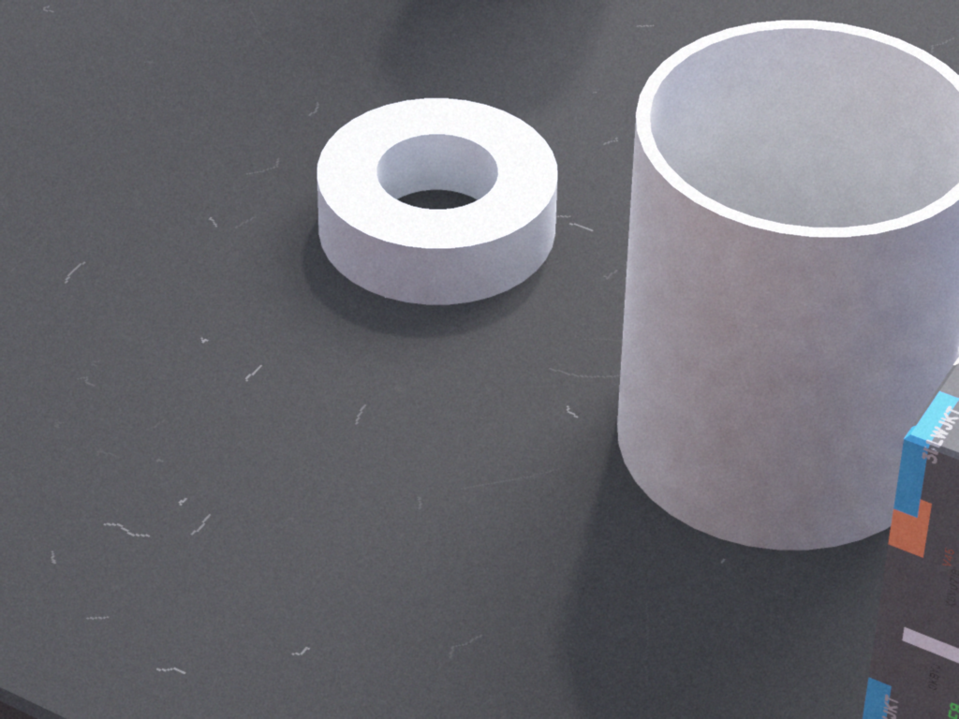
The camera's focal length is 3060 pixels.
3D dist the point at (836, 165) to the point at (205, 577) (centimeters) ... 18.2
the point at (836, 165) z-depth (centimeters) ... 74.1
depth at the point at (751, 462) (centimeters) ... 70.6
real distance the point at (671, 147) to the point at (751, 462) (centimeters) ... 7.7
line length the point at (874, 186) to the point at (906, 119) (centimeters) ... 2.4
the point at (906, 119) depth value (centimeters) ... 72.1
